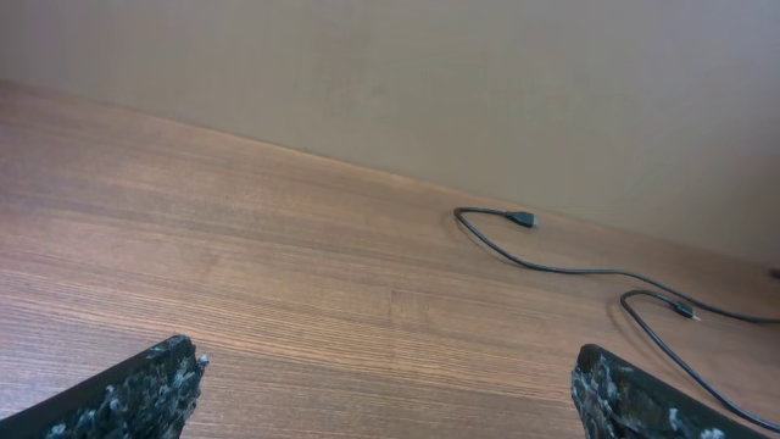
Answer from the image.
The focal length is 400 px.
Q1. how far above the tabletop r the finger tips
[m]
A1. 0.173m.

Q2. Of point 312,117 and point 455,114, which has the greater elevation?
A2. Point 455,114.

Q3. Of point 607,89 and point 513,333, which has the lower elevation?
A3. Point 513,333.

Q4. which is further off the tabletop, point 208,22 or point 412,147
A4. Point 208,22.

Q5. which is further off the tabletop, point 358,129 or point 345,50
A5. Point 345,50.

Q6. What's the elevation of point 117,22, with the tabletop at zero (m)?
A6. 0.112m.

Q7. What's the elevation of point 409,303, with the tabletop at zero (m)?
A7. 0.000m.

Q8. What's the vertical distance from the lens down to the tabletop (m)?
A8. 0.248m.

